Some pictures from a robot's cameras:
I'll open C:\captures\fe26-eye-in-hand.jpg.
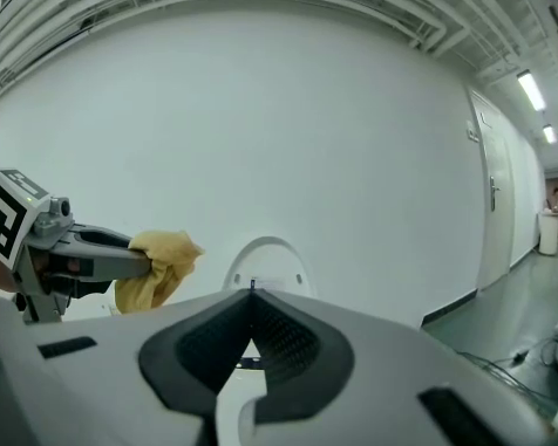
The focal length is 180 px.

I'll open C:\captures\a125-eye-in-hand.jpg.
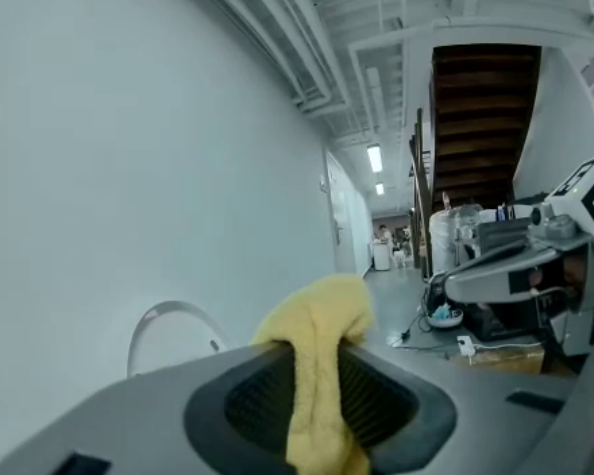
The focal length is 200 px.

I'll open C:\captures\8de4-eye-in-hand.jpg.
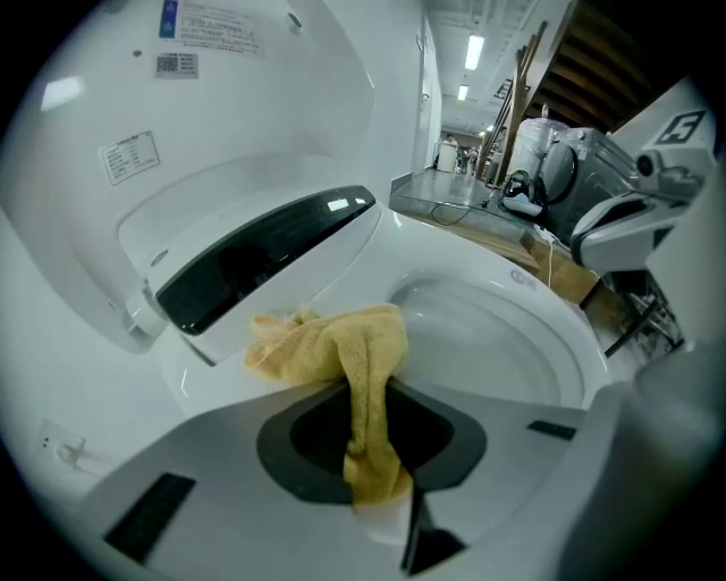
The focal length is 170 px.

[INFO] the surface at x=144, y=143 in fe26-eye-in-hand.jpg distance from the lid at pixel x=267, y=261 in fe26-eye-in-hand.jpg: 0.810 metres.
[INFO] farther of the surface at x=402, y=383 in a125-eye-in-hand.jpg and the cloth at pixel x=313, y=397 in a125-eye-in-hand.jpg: The cloth at pixel x=313, y=397 in a125-eye-in-hand.jpg.
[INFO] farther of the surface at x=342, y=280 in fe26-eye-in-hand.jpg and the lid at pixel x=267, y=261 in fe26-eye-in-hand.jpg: The surface at x=342, y=280 in fe26-eye-in-hand.jpg.
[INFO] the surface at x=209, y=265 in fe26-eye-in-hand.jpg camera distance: 0.734 metres.
